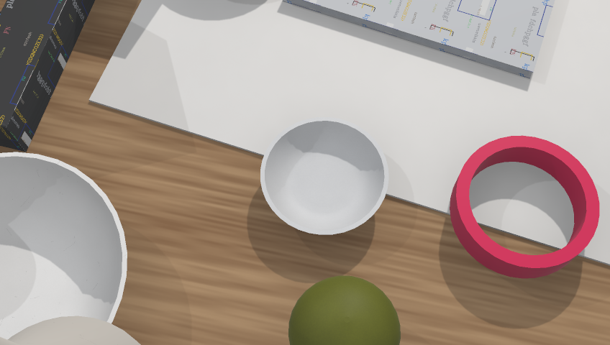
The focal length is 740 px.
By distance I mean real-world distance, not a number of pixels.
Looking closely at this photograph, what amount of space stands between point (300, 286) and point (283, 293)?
1.2 centimetres

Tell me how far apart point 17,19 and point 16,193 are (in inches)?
4.98

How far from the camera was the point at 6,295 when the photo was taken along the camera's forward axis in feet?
1.577

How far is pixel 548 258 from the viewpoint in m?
0.467

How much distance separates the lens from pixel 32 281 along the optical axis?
0.485m

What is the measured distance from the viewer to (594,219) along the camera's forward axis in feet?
1.565

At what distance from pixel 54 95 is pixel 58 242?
117 millimetres

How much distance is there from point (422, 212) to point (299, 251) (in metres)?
0.089

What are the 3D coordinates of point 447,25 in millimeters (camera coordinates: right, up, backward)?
(106, 110, -555)

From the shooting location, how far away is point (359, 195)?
1.657ft

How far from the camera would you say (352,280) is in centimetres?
43.3

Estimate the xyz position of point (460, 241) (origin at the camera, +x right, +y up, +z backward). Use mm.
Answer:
(104, -47, -496)

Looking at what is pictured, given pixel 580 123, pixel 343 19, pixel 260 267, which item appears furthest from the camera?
pixel 343 19

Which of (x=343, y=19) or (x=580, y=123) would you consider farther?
(x=343, y=19)

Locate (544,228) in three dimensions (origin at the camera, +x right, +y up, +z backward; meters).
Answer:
(0.162, -0.038, -0.500)

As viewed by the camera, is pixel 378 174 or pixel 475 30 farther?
pixel 475 30

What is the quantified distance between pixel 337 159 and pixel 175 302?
147 millimetres

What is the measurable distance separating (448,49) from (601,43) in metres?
0.116

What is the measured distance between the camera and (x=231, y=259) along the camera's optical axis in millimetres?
494

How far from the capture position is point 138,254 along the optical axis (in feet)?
1.628

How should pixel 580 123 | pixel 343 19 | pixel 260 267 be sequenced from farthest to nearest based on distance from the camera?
1. pixel 343 19
2. pixel 580 123
3. pixel 260 267

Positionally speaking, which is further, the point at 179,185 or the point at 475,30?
the point at 475,30

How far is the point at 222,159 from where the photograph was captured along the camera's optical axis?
0.524m
